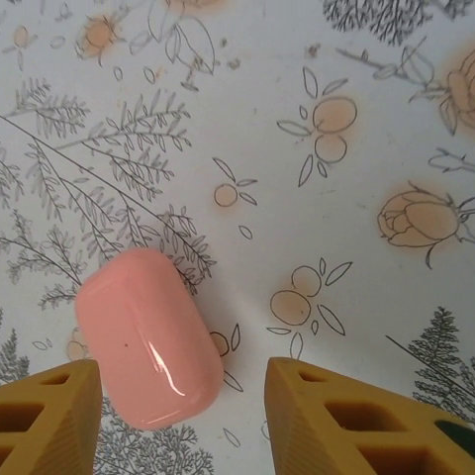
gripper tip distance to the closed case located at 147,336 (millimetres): 34
